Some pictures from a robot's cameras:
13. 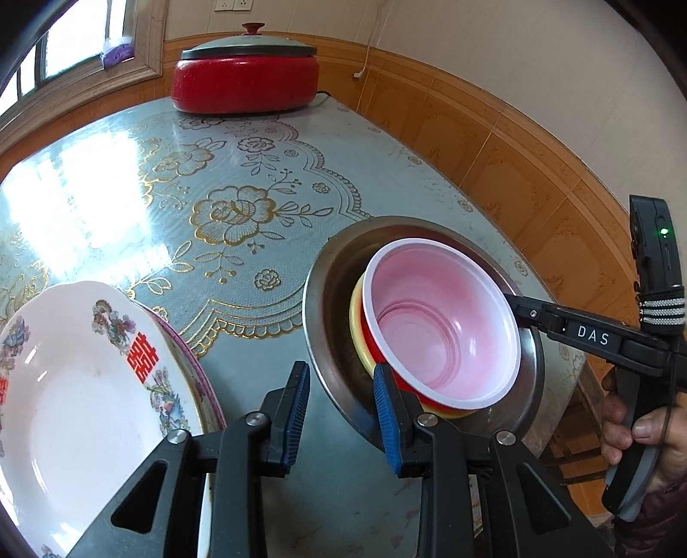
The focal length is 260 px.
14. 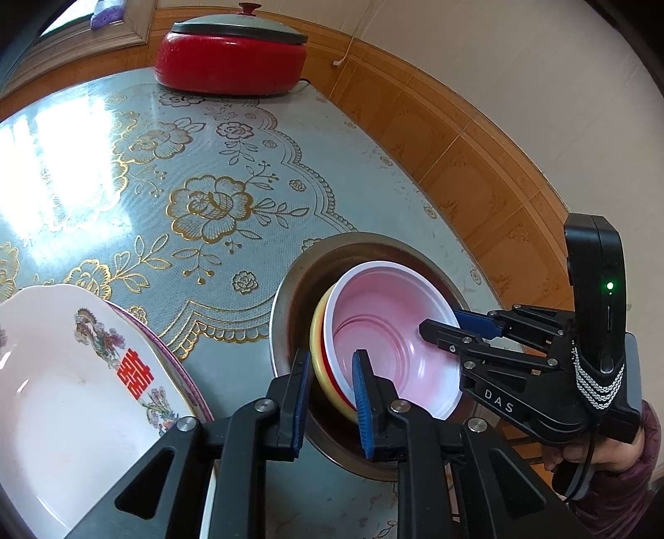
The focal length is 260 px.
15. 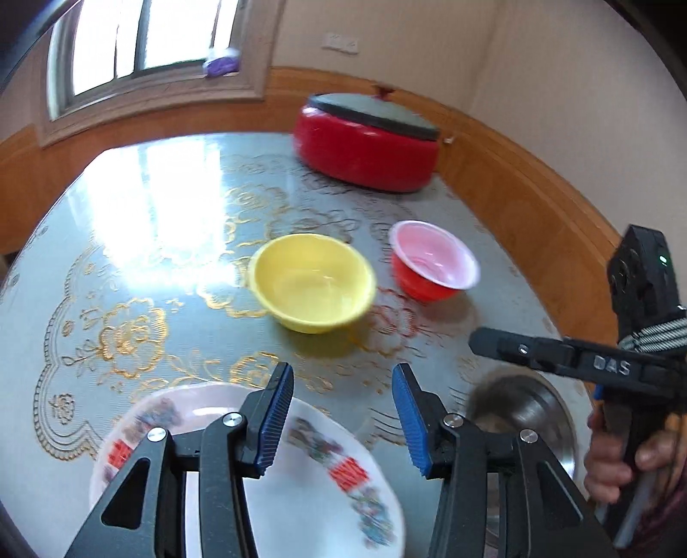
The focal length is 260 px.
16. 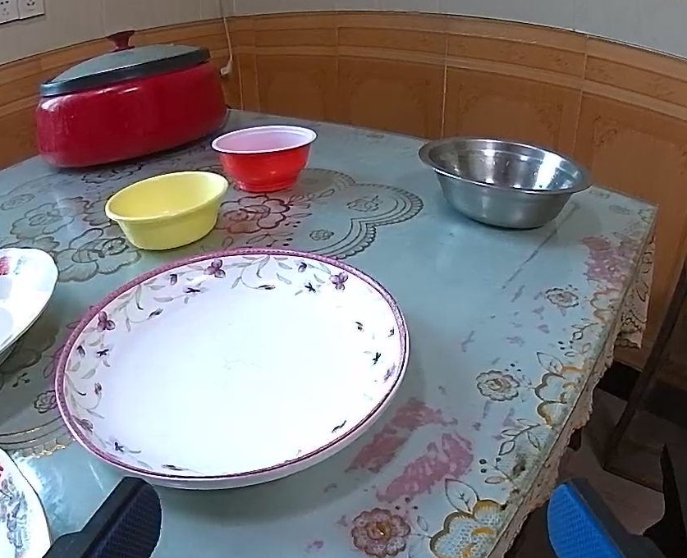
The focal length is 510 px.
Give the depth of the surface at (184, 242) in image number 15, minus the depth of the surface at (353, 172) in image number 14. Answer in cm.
-4.9 centimeters
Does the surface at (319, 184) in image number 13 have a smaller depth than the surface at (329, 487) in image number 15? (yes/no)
no
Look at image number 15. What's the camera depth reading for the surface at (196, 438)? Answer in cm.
6.7 centimeters
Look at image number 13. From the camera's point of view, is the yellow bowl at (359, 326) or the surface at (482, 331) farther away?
the surface at (482, 331)
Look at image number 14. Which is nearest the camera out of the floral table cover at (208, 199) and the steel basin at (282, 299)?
the steel basin
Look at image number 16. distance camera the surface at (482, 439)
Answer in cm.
23.2 centimeters
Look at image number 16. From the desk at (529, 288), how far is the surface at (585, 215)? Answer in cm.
19.4 centimeters
